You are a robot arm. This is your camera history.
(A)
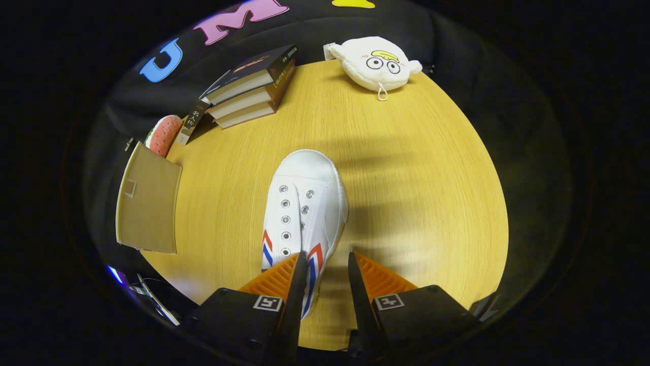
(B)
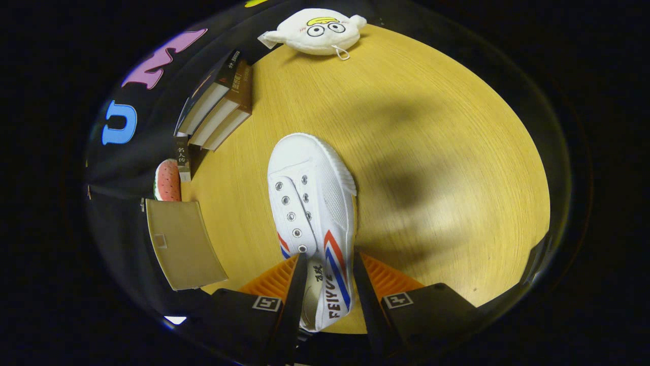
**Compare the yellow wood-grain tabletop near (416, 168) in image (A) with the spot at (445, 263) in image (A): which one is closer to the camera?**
The spot at (445, 263) in image (A).

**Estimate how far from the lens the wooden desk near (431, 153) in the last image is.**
15.3 centimeters.

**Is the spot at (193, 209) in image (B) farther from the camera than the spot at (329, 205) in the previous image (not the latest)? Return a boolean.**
True

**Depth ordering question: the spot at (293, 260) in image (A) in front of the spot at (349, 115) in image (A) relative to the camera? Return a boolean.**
True

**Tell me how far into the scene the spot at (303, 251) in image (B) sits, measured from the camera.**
15.3 centimeters.

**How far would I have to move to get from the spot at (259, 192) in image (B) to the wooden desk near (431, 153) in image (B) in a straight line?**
25.3 centimeters.

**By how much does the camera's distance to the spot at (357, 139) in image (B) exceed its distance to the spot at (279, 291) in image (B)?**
10.8 centimeters.

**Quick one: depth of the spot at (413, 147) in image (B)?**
16.2 centimeters.

